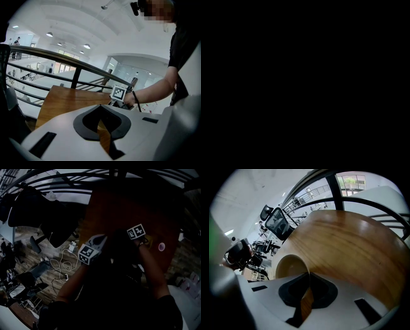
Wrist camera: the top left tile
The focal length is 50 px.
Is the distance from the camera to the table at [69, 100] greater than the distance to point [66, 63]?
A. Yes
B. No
B.
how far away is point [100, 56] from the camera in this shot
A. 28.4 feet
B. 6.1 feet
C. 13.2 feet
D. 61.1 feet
C.
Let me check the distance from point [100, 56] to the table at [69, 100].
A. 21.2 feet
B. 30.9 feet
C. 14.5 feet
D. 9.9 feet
C.
